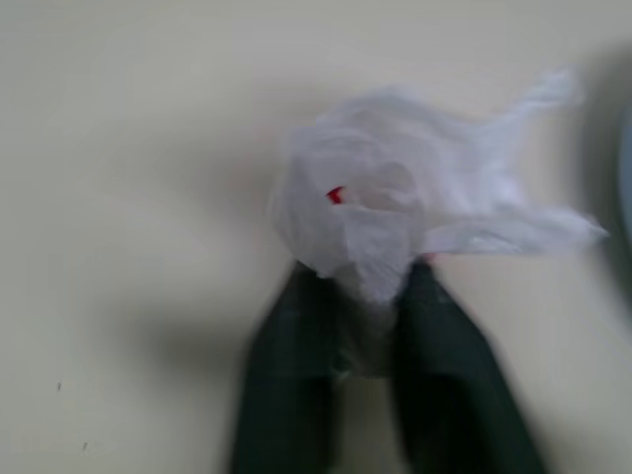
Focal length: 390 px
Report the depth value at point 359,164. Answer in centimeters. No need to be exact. It's about 9 cm away.
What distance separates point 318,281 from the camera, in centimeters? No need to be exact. 7 cm.
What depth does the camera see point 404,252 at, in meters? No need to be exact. Looks like 0.07 m.
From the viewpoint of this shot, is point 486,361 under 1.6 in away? No
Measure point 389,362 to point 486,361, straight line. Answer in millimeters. About 17 mm, straight-line.
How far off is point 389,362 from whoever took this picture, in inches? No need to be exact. I'd estimate 3 in.
